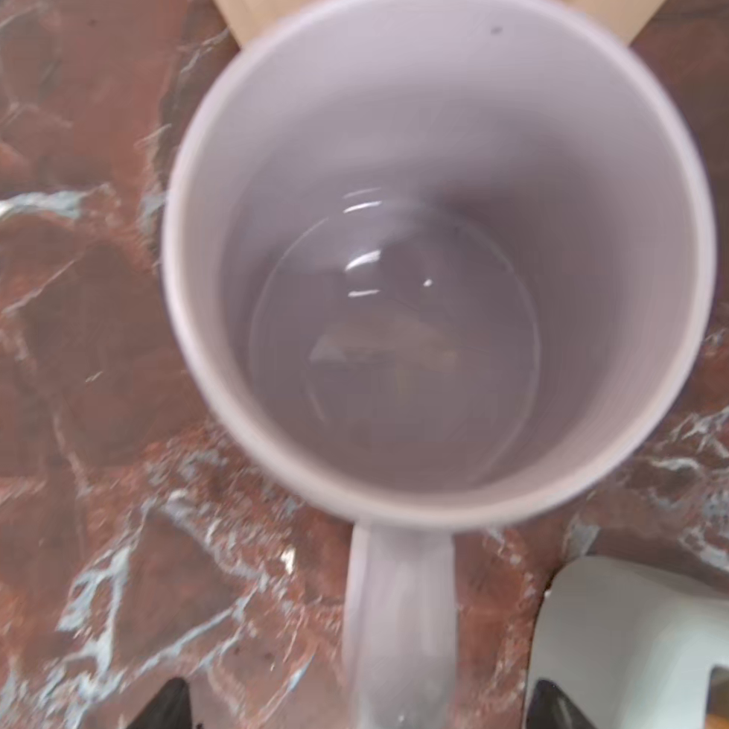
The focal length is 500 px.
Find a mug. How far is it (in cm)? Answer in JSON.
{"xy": [438, 217], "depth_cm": 17.1}
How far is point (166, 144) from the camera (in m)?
0.175
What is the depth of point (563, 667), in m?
0.140
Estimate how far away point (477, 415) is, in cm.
16.6
